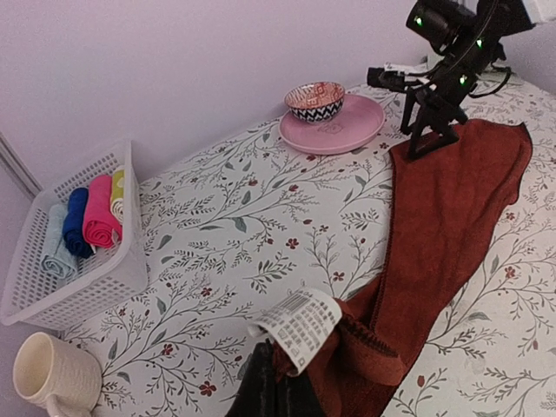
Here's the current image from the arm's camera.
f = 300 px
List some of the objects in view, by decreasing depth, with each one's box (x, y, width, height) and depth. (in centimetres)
- patterned bowl: [285, 82, 60, 40]; 58.0 cm
- pink plate: [280, 94, 105, 61]; 53.3 cm
- yellow-green rolled towel: [110, 166, 14, 58]; 45.6 cm
- pink rolled towel: [83, 175, 39, 73]; 43.0 cm
- blue rolled towel: [63, 188, 30, 71]; 42.4 cm
- light blue rolled towel: [41, 204, 36, 75]; 40.1 cm
- white plastic basket: [0, 142, 149, 188]; 31.6 cm
- white mug: [13, 333, 89, 84]; 22.8 cm

